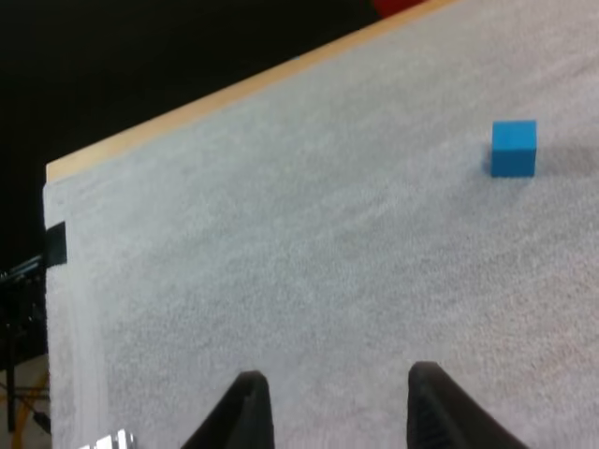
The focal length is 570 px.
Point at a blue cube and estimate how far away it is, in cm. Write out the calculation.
Pixel: (515, 137)
Edge pixels: (513, 122), (513, 176)
Span in pixels = 176 - 122 = 54 px
Actual span: about 5.3 cm
Distance from the camera = focal length * actual span / span in pixels = 570 * 5.3 / 54 = 55.9 cm
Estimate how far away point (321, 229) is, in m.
0.596
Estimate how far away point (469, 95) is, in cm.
66.8
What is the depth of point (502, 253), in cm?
51.9
